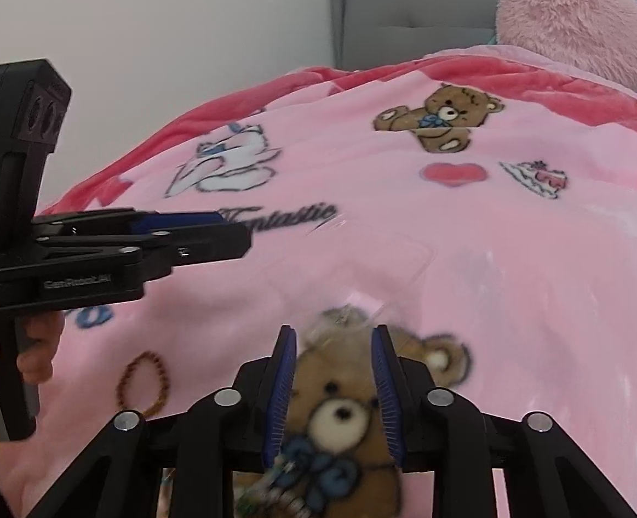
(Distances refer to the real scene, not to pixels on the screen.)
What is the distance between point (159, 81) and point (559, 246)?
97.5cm

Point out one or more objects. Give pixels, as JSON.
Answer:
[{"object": "brown beaded bracelet", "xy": [143, 384]}]

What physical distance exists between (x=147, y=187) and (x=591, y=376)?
0.65m

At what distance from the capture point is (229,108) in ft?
2.30

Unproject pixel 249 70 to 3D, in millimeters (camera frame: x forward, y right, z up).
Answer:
(928, -222, 588)

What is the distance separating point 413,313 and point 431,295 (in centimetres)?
2.4

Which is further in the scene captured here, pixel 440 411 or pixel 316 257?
pixel 316 257

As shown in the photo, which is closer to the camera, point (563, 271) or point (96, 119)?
point (563, 271)

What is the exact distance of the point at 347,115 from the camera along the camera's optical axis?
581 millimetres

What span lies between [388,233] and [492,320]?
5.52 inches

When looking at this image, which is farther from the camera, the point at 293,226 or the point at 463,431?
the point at 293,226

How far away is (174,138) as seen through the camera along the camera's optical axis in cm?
66.0

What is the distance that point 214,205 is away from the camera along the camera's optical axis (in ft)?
1.40

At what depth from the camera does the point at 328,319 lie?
0.918 feet

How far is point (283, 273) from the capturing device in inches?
12.85

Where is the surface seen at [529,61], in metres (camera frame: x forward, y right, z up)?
(0.487, 0.415, 0.393)

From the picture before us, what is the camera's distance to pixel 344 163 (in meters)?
0.45

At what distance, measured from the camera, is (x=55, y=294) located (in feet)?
0.33
